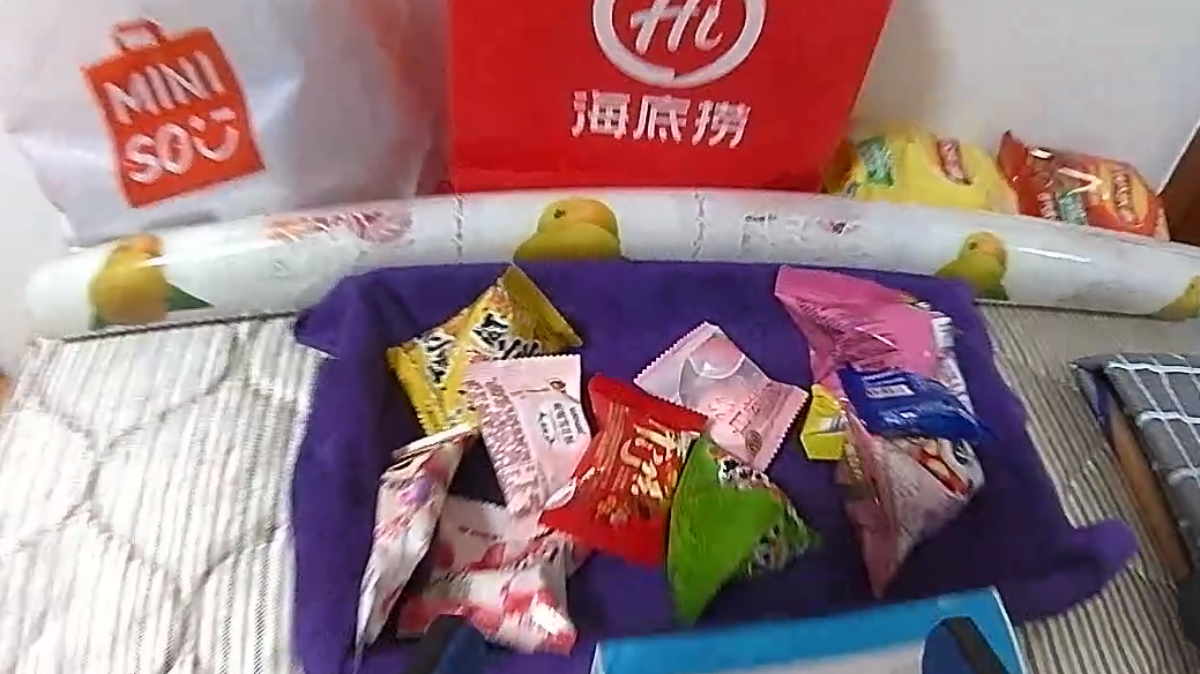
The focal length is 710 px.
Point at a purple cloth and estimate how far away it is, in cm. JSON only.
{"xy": [1014, 543], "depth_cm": 31.5}
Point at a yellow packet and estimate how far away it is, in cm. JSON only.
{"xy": [514, 319], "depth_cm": 29.5}
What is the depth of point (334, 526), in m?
0.241
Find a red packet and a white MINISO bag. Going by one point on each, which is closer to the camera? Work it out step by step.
Red packet: at (616, 501), depth ≈ 28.2 cm
White MINISO bag: at (193, 21), depth ≈ 20.9 cm
Comparison: 20.9 < 28.2
Closer to the camera: white MINISO bag
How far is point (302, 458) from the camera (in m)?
0.256
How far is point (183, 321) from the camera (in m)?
0.310
